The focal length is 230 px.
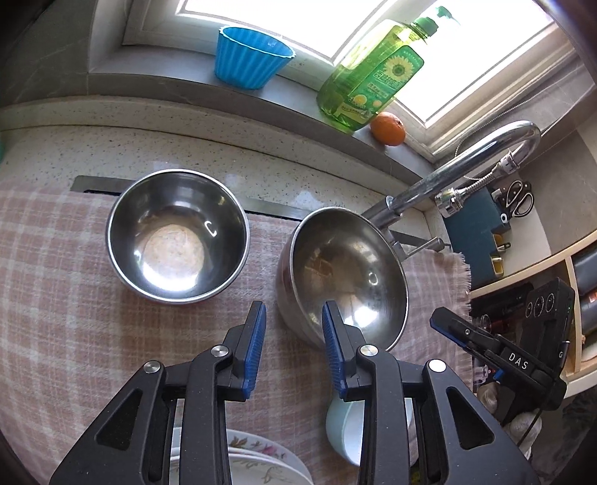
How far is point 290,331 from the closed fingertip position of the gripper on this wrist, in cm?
10.1

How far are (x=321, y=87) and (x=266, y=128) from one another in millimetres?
129

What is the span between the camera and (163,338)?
0.517ft

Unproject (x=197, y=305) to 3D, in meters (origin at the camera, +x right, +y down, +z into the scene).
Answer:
(-0.085, 0.051, 0.184)

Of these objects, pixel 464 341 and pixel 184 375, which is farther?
pixel 464 341

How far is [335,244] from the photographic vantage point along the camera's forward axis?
229 mm

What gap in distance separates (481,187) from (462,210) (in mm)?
235

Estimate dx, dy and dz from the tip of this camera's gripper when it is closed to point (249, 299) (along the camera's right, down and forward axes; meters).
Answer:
(-0.043, 0.014, 0.081)

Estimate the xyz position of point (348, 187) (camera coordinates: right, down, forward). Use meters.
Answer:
(0.102, -0.116, 0.420)

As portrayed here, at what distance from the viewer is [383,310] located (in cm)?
22.6

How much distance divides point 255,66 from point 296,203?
8.11 inches

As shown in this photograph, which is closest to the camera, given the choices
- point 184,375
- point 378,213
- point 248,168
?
point 184,375

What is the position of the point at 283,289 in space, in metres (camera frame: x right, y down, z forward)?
(-0.009, 0.032, 0.177)

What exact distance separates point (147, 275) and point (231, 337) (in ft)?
0.38

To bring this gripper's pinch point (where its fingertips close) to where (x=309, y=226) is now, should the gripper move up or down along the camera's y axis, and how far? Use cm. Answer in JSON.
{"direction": "up", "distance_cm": 5.3}

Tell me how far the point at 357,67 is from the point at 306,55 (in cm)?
11.1

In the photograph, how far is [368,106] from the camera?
0.958 feet

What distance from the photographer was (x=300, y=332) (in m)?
0.17

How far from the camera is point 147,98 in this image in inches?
8.32

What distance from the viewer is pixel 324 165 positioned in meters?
0.38

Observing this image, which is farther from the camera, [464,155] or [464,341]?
[464,155]

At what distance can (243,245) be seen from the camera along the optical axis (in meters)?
0.17

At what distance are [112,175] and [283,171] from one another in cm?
25.4

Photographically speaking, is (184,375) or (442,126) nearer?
(184,375)

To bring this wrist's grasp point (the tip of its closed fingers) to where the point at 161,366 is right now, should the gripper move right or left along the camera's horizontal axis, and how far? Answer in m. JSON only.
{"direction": "left", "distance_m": 0.047}

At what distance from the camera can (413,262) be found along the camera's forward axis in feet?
1.28

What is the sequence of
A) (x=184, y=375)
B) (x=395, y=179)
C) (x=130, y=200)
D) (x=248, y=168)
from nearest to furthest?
(x=184, y=375), (x=130, y=200), (x=248, y=168), (x=395, y=179)
